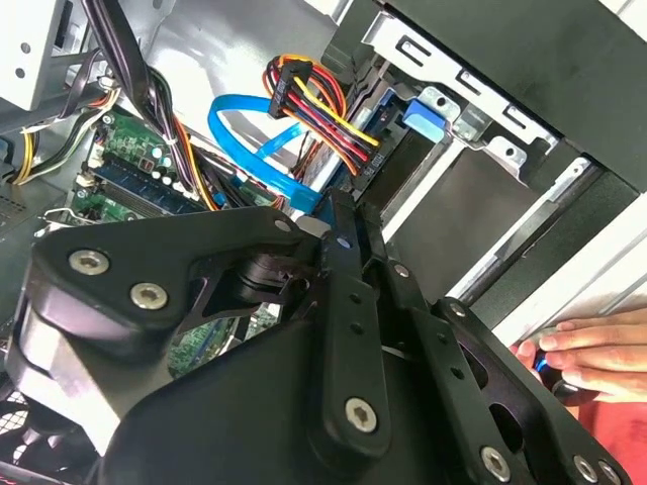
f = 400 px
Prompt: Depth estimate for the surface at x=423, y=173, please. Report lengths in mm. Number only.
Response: 174

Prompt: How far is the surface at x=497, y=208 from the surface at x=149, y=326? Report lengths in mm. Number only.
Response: 190

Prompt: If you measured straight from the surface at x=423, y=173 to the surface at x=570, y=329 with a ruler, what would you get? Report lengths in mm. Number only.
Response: 310

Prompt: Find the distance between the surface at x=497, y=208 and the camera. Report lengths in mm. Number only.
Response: 209

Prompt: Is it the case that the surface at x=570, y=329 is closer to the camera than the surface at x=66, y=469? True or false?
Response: False.

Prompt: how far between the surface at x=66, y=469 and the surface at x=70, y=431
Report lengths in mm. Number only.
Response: 27

